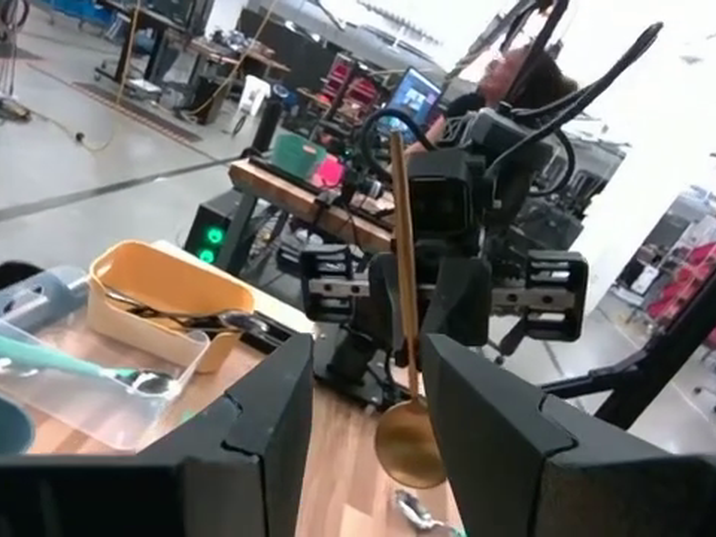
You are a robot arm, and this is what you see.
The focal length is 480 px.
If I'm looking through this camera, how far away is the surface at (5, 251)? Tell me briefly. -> Looking through the camera, the surface at (5, 251) is about 2055 millimetres away.
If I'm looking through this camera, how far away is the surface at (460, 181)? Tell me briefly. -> Looking through the camera, the surface at (460, 181) is about 303 millimetres away.
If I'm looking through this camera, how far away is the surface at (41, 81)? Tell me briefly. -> Looking through the camera, the surface at (41, 81) is about 4537 millimetres away.
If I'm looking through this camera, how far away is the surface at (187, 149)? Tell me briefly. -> Looking through the camera, the surface at (187, 149) is about 4749 millimetres away.
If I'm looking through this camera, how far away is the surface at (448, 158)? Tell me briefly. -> Looking through the camera, the surface at (448, 158) is about 318 millimetres away.
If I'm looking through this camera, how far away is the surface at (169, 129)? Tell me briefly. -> Looking through the camera, the surface at (169, 129) is about 5075 millimetres away.
